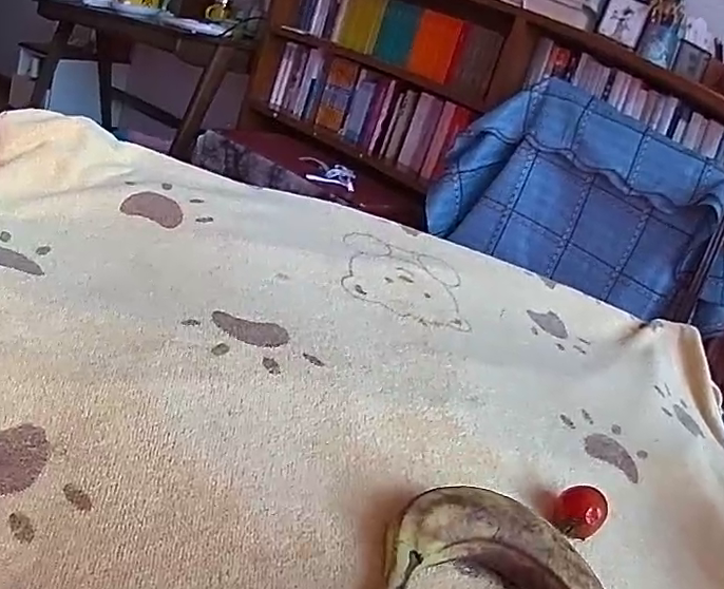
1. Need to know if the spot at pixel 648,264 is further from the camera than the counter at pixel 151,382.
Yes
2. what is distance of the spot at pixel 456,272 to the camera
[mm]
I'd estimate 524 millimetres.
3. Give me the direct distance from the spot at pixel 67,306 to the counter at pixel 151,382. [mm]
Straight line: 70 millimetres.
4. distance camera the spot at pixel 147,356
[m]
Roughly 0.287 metres.
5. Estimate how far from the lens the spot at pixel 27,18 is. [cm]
Around 345.9 centimetres.
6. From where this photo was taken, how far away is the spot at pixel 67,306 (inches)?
The camera is 11.8 inches from the spot at pixel 67,306.
